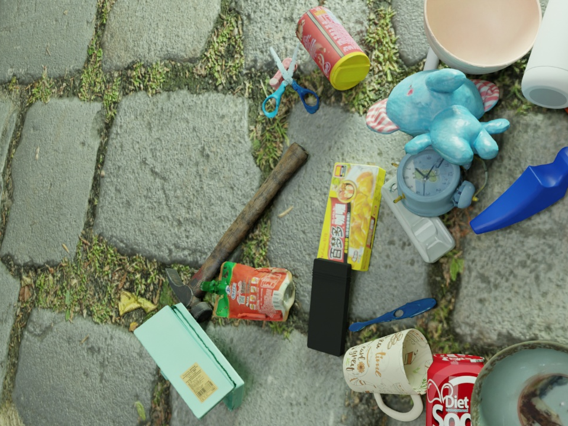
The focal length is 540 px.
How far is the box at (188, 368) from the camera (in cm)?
83.3
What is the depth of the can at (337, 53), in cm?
82.8
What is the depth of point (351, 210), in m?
0.78
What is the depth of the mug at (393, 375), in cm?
70.9
